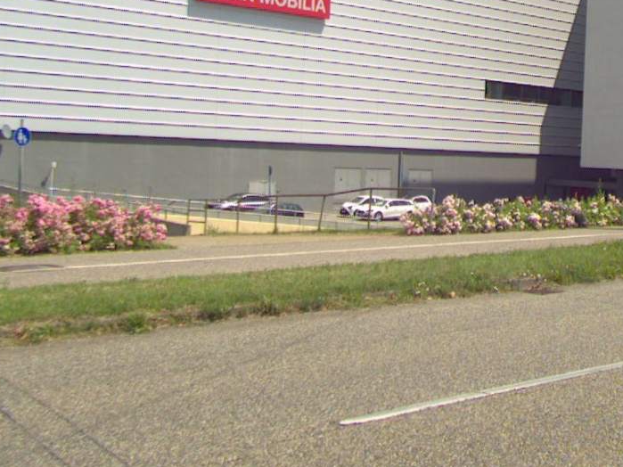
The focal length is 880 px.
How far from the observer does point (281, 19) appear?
205 ft

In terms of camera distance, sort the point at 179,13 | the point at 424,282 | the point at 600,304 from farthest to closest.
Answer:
the point at 179,13 > the point at 424,282 > the point at 600,304

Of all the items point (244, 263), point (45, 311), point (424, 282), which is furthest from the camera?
point (244, 263)

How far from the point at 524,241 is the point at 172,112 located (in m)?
46.9

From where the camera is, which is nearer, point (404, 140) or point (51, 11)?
point (51, 11)

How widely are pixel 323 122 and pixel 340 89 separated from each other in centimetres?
282

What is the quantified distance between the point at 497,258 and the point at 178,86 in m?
49.6

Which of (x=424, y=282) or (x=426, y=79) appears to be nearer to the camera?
(x=424, y=282)

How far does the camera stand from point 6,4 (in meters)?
53.5

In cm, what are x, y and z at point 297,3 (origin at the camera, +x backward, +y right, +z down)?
(-6264, -94, -1576)

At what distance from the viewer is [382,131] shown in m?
68.0

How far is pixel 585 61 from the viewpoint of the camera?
6585 centimetres

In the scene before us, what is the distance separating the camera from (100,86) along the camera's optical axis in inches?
2233

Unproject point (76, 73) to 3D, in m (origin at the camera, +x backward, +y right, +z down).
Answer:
(-55.84, -14.17, -9.48)

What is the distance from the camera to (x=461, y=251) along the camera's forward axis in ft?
43.1

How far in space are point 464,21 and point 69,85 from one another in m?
32.3

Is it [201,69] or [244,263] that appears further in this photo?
[201,69]

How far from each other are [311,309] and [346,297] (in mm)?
469

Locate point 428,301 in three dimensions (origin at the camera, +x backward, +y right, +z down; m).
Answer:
(-9.61, 1.28, 0.71)

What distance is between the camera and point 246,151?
6249 centimetres

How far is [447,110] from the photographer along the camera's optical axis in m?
71.1

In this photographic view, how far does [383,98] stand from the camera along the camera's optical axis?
67707 millimetres

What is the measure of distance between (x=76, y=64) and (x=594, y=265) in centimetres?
4896
